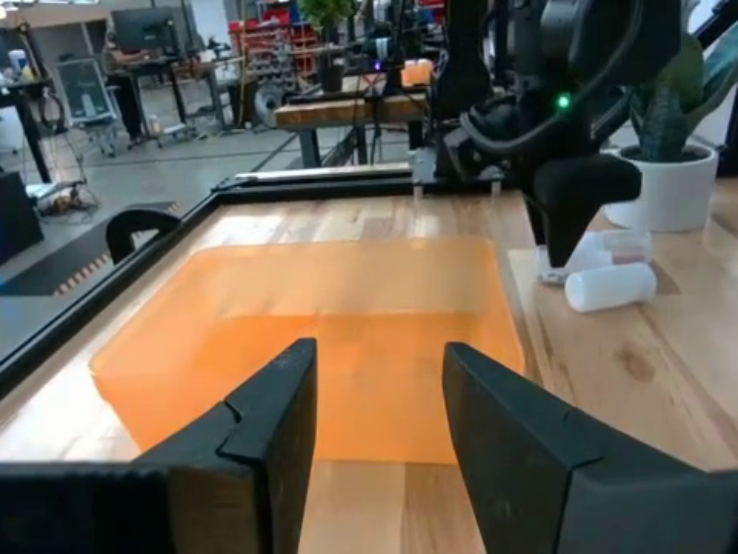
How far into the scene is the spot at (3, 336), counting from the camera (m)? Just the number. 2.11
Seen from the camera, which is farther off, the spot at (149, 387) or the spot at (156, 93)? spot at (156, 93)
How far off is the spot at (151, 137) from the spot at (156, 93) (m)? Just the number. 0.51
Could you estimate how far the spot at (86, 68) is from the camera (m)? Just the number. 4.02
